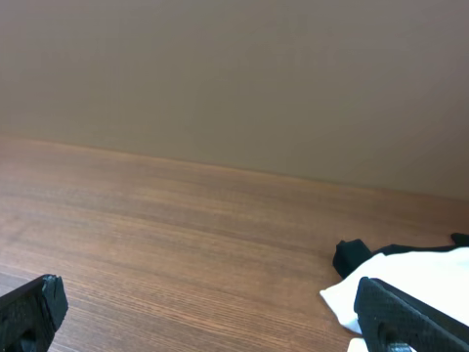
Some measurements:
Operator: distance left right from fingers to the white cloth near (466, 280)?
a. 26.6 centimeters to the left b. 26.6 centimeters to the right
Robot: b
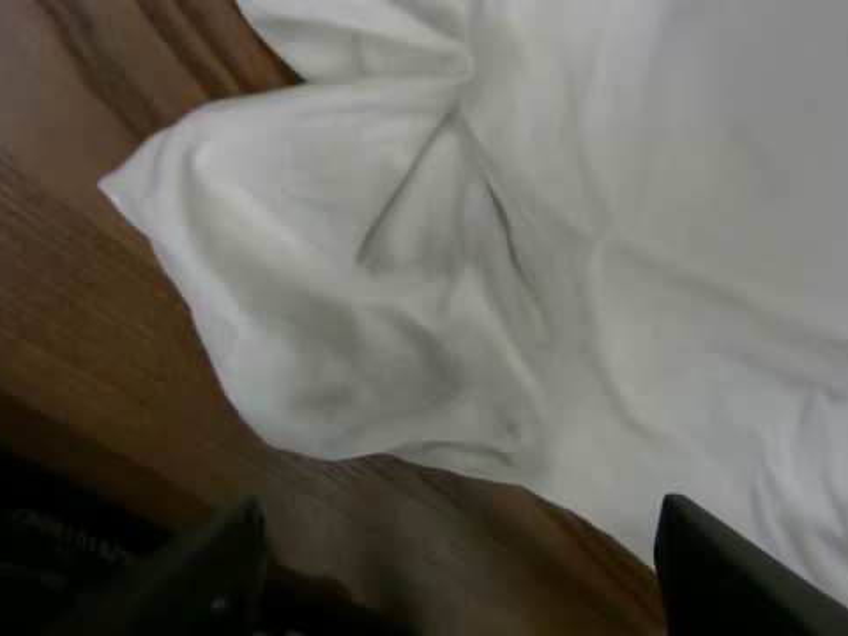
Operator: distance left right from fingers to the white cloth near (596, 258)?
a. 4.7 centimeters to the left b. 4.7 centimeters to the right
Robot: b
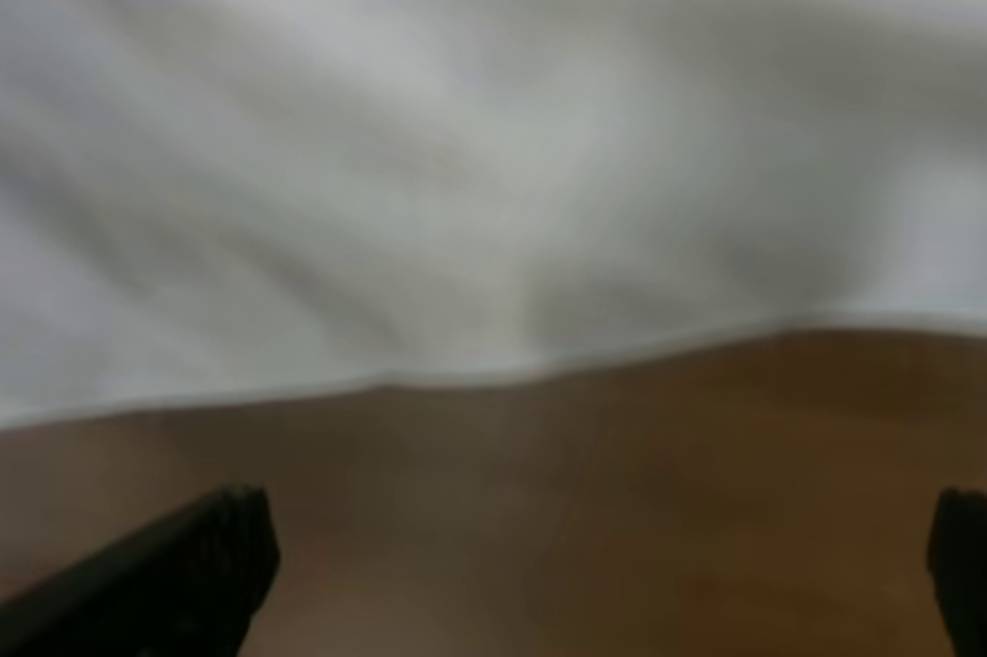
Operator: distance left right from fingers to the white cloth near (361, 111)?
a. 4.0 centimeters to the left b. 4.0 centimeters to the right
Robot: a
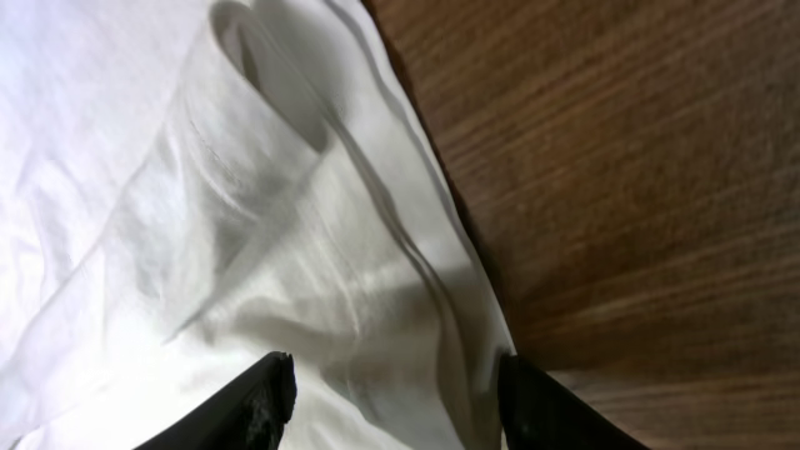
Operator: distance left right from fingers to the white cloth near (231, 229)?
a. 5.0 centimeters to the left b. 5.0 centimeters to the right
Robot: a
